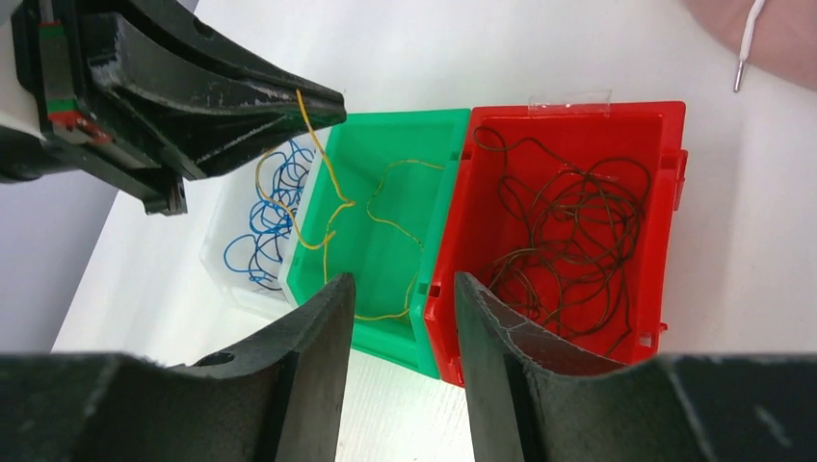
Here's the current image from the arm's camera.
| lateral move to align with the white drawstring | Right 21.5 centimeters. |
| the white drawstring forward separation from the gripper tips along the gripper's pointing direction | 18.2 centimeters. |
